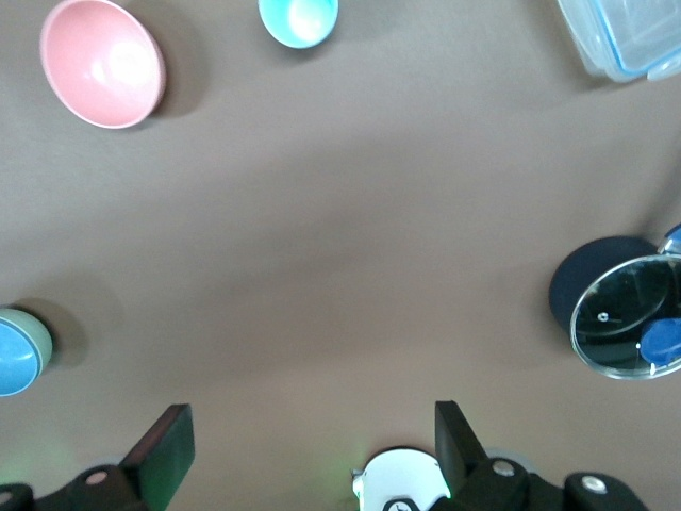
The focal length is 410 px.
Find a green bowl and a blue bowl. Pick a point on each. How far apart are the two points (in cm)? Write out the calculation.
Green bowl: at (43, 344), depth: about 62.6 cm
Blue bowl: at (14, 355), depth: about 64.8 cm
Difference across the image: about 6.6 cm
Depth difference = 64.8 - 62.6 = 2.2 cm
Distance = sqrt(difference across the image^2 + depth difference^2) = sqrt(6.6^2 + 2.2^2) = 7.0 cm
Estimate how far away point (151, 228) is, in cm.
58.9
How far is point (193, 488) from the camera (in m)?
0.78
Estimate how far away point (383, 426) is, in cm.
69.2
